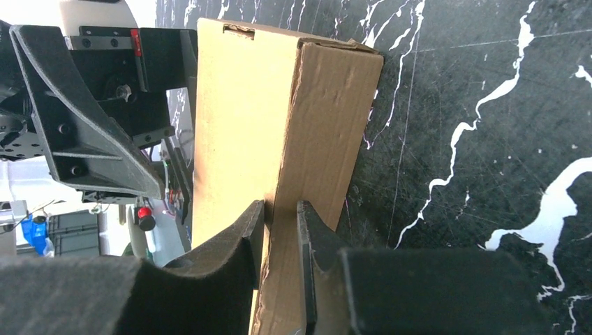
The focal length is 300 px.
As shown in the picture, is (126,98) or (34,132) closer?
(126,98)

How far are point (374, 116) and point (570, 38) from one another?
0.249 feet

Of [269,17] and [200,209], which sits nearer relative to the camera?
[200,209]

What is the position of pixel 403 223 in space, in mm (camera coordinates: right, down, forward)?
(50, 25, 140)

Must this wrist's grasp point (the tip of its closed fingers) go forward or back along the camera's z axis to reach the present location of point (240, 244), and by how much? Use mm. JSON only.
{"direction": "back", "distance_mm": 60}

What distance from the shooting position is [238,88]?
148mm

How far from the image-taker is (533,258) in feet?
0.321

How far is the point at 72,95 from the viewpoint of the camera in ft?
0.592

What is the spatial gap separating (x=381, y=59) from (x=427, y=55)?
0.023m

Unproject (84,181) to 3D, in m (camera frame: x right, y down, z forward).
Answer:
(-0.146, 0.007, 0.206)

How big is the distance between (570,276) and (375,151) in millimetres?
85

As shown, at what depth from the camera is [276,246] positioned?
0.147 metres

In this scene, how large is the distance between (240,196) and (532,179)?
0.124 meters

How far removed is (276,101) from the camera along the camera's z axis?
126 millimetres

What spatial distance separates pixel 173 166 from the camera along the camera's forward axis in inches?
21.63

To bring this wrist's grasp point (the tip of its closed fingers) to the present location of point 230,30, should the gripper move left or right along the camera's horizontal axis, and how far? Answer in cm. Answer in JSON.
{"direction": "left", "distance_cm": 2.4}

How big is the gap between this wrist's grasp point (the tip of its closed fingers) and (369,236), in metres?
0.050

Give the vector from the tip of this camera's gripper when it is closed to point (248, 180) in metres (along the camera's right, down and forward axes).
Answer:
(-0.016, -0.013, 0.003)

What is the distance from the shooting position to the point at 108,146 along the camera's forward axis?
0.630 ft

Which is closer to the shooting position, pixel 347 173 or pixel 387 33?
pixel 387 33

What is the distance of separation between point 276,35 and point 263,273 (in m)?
0.109

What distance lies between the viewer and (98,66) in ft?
0.734

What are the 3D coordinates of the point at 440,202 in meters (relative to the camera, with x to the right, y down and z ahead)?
(0.059, 0.013, 0.124)

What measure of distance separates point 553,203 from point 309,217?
7.8 centimetres

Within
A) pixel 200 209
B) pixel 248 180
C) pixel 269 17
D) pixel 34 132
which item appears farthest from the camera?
pixel 34 132

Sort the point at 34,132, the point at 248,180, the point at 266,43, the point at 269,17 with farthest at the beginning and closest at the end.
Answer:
the point at 34,132 > the point at 269,17 > the point at 248,180 > the point at 266,43

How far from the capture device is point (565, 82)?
3.46 inches
